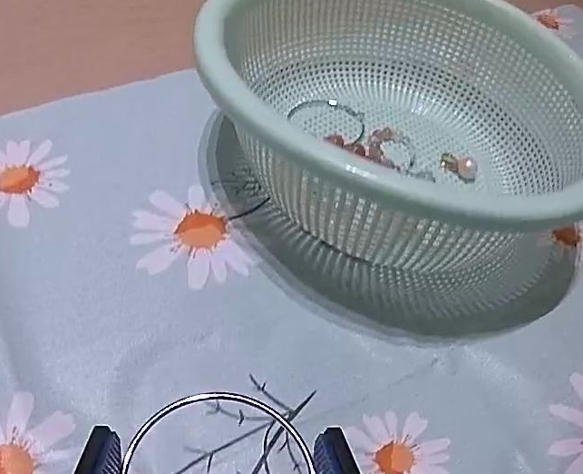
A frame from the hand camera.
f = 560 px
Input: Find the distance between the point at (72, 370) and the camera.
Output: About 19.5 centimetres from the camera.
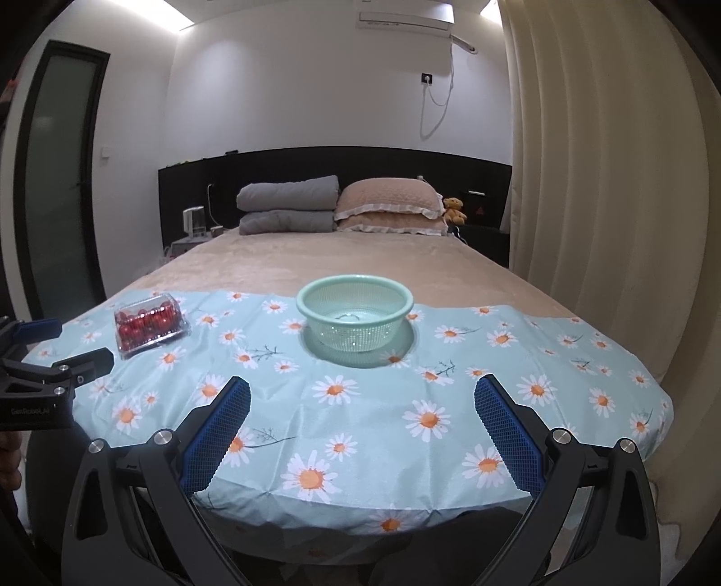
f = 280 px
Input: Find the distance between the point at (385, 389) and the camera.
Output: About 37.4 centimetres from the camera.
